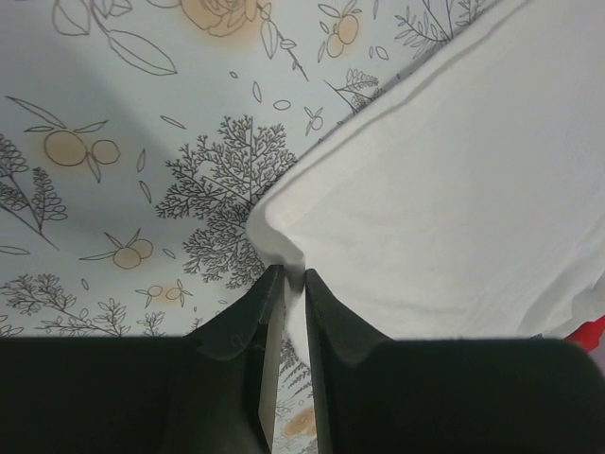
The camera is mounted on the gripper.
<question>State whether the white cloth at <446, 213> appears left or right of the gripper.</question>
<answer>Right</answer>
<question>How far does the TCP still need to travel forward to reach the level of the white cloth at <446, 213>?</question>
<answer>Approximately 9.2 cm</answer>
